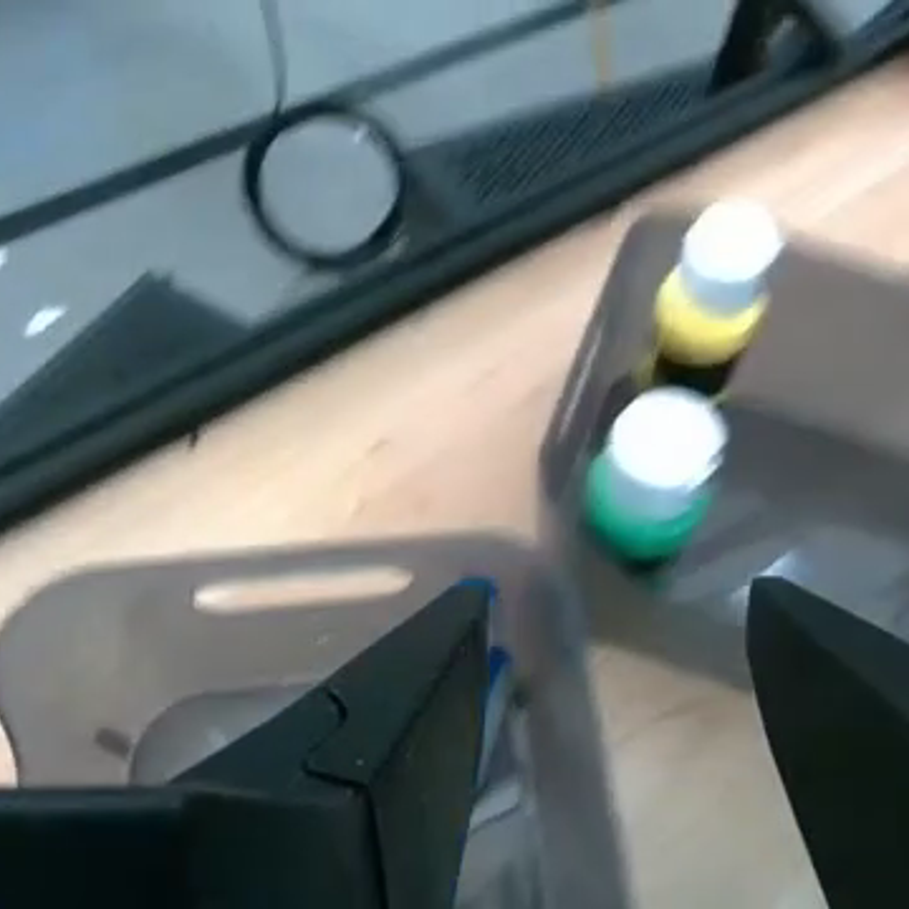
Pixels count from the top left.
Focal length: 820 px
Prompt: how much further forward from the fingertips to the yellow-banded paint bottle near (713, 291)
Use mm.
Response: 159mm

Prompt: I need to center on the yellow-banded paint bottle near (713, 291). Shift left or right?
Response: Right

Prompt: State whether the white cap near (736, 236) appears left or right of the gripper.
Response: Right

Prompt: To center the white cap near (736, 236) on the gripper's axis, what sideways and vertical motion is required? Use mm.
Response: 50mm right, 36mm up

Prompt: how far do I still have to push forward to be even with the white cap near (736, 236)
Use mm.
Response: 161mm

